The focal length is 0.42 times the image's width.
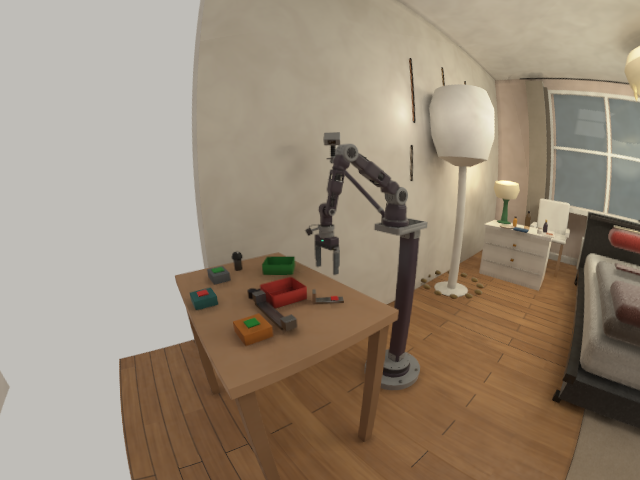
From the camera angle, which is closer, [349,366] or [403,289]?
[403,289]

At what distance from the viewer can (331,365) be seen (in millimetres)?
1659

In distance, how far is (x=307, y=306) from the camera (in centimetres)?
92.0

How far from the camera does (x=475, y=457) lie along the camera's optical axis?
83.6 cm

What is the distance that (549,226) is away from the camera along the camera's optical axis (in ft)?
9.517

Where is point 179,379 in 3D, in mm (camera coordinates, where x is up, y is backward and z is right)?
(-919, -1439, -926)

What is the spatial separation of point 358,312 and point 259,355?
36.5 centimetres

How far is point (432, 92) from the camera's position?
7.534 feet

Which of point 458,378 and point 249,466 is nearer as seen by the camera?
point 249,466

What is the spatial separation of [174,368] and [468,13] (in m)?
4.087

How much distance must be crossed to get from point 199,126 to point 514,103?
476.0cm

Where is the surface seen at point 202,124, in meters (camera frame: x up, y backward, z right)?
(0.587, -1.190, -0.597)

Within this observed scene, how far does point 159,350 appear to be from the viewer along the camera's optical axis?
1.702 meters

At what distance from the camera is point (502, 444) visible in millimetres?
855

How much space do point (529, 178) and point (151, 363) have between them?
5.162 metres

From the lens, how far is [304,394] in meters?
1.404

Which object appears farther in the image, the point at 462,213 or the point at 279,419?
the point at 462,213

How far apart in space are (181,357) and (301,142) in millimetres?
1714

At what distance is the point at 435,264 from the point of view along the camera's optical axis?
2893mm

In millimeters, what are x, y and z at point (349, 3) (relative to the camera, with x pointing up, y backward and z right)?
(1831, -1506, 228)

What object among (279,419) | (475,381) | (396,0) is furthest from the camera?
(396,0)

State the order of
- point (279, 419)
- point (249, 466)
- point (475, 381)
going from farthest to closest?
1. point (475, 381)
2. point (279, 419)
3. point (249, 466)

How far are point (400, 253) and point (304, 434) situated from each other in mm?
1071
